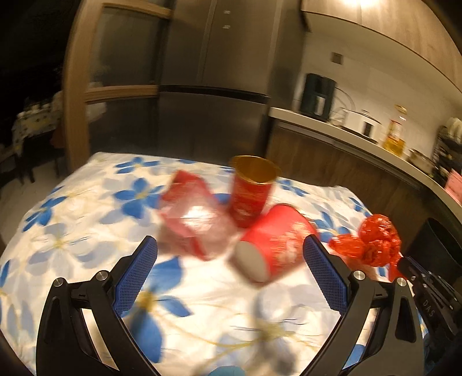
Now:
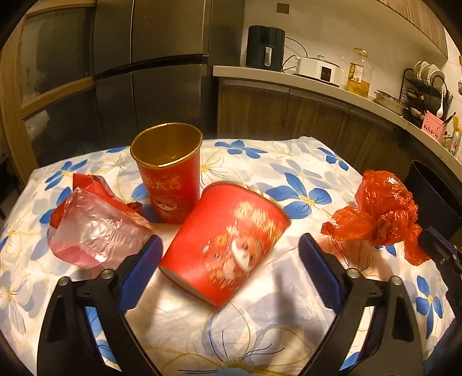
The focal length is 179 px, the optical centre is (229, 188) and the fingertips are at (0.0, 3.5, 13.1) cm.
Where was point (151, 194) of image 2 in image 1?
[237, 201]
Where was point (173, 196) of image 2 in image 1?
[254, 206]
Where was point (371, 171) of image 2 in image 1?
[376, 215]
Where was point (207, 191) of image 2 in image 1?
[275, 208]
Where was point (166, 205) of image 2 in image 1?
[245, 211]
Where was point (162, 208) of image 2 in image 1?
[240, 213]
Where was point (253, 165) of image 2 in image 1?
[299, 201]
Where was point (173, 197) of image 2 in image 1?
[254, 207]
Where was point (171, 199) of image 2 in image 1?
[251, 207]
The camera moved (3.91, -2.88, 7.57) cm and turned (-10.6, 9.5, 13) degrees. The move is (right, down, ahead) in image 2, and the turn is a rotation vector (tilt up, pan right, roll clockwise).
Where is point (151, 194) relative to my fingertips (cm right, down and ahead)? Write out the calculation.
In image 1: (237, 201)
Lens distortion: too large to triangulate
Depth ~ 14.5 cm
Right of the camera ~ -6.8 cm
Down from the camera ~ 0.5 cm
Offset = (right, down, depth) - fingertips = (-6.8, 0.5, 14.5) - (0.0, 3.5, 13.1) = (-6.8, -3.0, 1.4) cm
Is that point where the fingertips would close? no
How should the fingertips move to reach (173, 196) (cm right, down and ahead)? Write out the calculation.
In image 1: (254, 206)
Lens distortion: small
With the camera's turn undone = (254, 206) rotated by (10.6, -9.5, -13) degrees = (224, 170)
Disparity in x = 224 - 173 = 51 px
Pixels from centre = 224 - 229 = -5 px
Depth = (focal length * move right - pixels from centre * move ahead) / disparity = (179 * 3.91 - (-5) * 7.57) / 51 = (699.89 - (-37.85)) / 51 = 737.74 / 51 = 14.5 cm
Right of the camera ~ -4.8 cm
Down from the camera ~ 0.6 cm
Offset = (right, down, depth) - fingertips = (-4.8, 0.6, 14.5) - (0.0, 3.5, 13.1) = (-4.8, -2.9, 1.4) cm
Is that point where the fingertips would close? no
